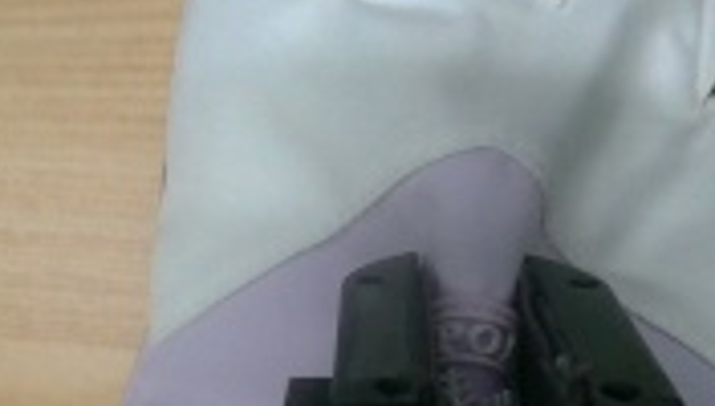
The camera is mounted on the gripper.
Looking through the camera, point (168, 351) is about 12.8 cm away.
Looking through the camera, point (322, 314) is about 11.4 cm away.
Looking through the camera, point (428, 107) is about 11.0 cm away.
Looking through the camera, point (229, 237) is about 12.4 cm away.
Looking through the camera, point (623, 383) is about 7.5 cm away.
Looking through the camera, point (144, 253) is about 16.2 cm away.
